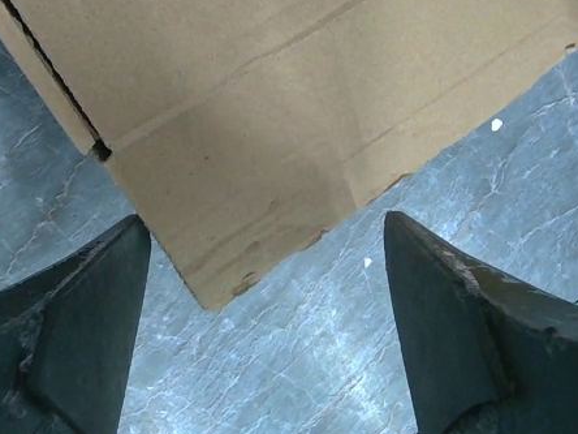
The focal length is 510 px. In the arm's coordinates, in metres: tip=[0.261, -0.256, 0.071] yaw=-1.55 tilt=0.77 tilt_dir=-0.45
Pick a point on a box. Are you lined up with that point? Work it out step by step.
Box: at (267, 26)
Where the gripper would land if lowered vertically: (260, 222)
Gap right in the image: about -0.001 m
Gap up in the image: about 0.055 m
Image right, in the arm's axes = (cos(yaw), sin(yaw)) = (cos(-1.55), sin(-1.55)) = (0.021, -1.000)
Image up, in the arm's axes = (-sin(yaw), cos(yaw)) = (1.000, 0.021)
Move = gap right * image right + gap up * image up = -0.001 * (0.021, -1.000) + 0.055 * (1.000, 0.021) = (0.055, 0.002) m
Goal = tip + move = (0.261, -0.256) + (0.055, 0.002) = (0.316, -0.254) m
Length of the move = sqrt(0.055^2 + 0.002^2) = 0.055 m
Lined up (within 0.02 m)? 0.055 >= 0.02, so no
